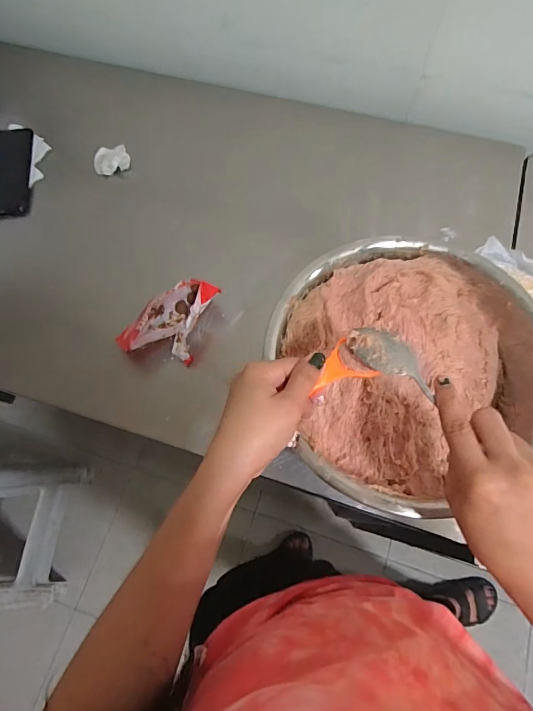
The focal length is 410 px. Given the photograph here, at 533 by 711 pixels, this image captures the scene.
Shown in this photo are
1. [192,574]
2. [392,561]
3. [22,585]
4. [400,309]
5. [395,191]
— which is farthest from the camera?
[392,561]

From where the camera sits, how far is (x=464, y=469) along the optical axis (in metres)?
0.270

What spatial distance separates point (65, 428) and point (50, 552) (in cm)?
36.4

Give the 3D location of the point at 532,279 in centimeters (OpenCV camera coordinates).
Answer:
(34.6, -9.9, 53.3)

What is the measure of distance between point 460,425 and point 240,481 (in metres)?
0.158

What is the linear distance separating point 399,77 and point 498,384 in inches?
20.25

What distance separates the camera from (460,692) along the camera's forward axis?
0.244 m

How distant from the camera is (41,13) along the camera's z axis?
75.1cm

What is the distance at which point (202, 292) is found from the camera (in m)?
0.528

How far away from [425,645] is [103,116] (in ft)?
2.694

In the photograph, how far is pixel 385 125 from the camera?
0.691 meters

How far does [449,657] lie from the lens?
0.272m

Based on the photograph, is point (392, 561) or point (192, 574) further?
point (392, 561)

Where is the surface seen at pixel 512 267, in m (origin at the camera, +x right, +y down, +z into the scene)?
(0.327, -0.117, 0.546)

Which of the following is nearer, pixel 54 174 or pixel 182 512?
pixel 182 512

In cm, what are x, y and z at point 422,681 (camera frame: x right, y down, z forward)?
(8.7, 18.2, 22.9)

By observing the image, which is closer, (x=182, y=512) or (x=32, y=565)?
(x=182, y=512)

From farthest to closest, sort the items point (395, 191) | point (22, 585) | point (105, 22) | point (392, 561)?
point (392, 561), point (22, 585), point (105, 22), point (395, 191)

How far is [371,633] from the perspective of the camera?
0.275 metres

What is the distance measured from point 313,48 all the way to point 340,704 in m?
0.862

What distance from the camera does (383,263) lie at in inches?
18.20

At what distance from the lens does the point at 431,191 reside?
0.657m

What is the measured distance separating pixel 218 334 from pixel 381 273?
0.747 ft
